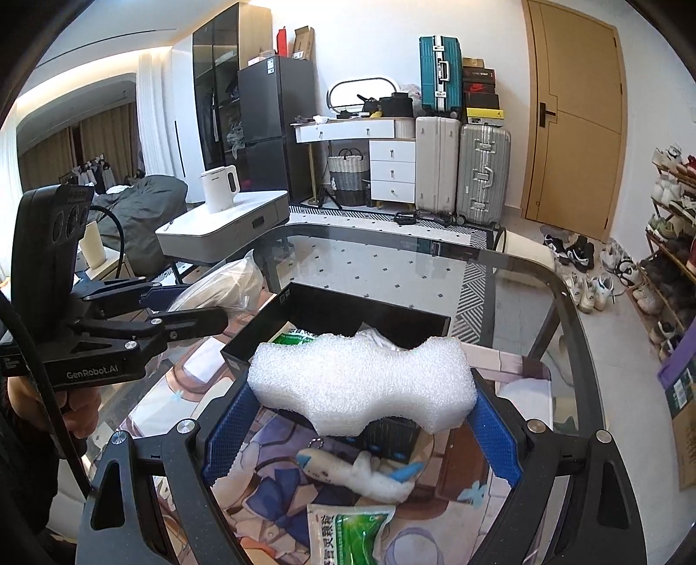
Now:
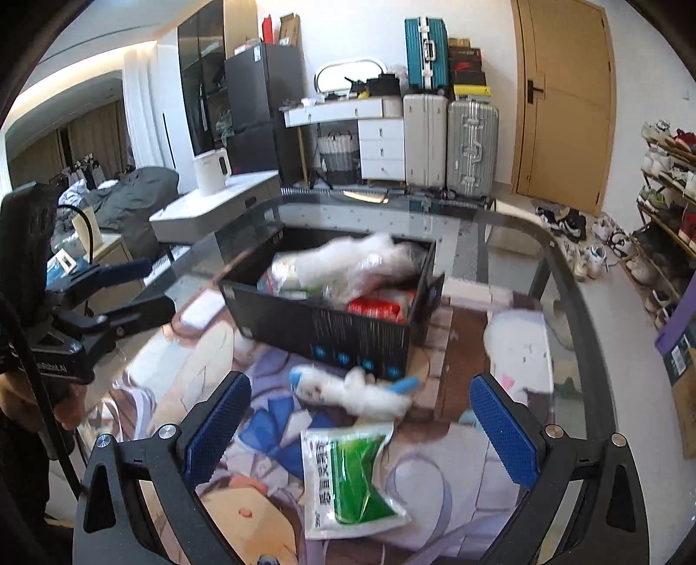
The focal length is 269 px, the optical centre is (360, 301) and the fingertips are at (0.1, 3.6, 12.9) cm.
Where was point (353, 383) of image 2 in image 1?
[360, 471]
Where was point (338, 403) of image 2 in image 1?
[344, 485]
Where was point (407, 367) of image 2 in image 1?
[412, 454]
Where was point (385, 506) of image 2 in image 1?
out of view
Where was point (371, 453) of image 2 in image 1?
[373, 531]
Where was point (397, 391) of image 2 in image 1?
[401, 479]
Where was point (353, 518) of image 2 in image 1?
out of view
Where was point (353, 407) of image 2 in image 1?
[359, 491]
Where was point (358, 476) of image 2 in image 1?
[359, 551]
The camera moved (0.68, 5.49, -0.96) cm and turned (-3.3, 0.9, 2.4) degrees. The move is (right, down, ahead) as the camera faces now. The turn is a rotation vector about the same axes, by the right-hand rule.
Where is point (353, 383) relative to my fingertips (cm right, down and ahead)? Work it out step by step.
Same point in image 1: (360, 471)
Lens distortion: too large to triangulate
Depth by eye ~ 17.5 cm
Right of the camera ~ -0.5 cm
Down from the camera ~ 5.5 cm
From the fingertips = (right, down, depth) - fingertips = (-0.5, 5.5, 17.5) - (0.1, 3.6, 12.9) = (-0.6, 1.9, 4.6) cm
Between the fingers? no
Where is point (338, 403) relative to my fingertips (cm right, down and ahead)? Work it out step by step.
Same point in image 1: (344, 485)
Lens distortion: too large to triangulate
Depth by eye ~ 18.0 cm
Right of the camera ~ -1.6 cm
Down from the camera ~ 7.3 cm
From the fingertips = (right, down, depth) - fingertips = (-1.6, 7.3, 18.0) - (0.1, 3.6, 12.9) = (-1.7, 3.7, 5.1) cm
Between the fingers? no
